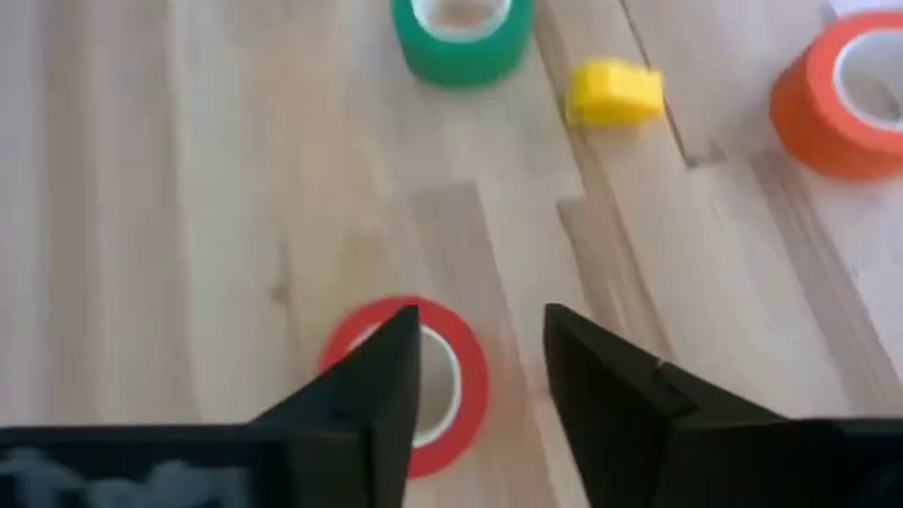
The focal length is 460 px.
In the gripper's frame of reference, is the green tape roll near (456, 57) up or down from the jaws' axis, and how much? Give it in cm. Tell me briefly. You'd move 6.5 centimeters up.
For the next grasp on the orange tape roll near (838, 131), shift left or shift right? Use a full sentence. To grasp the orange tape roll near (838, 131), the jaws have to slide right.
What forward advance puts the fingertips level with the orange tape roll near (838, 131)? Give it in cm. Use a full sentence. The forward distance from the fingertips along the gripper's axis to the orange tape roll near (838, 131) is 7.4 centimeters.
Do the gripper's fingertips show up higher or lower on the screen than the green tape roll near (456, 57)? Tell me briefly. The gripper's fingertips are lower in the photo.
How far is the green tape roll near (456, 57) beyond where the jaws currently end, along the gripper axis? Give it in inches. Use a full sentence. The forward distance from the fingertips along the gripper's axis to the green tape roll near (456, 57) is 4.4 inches.
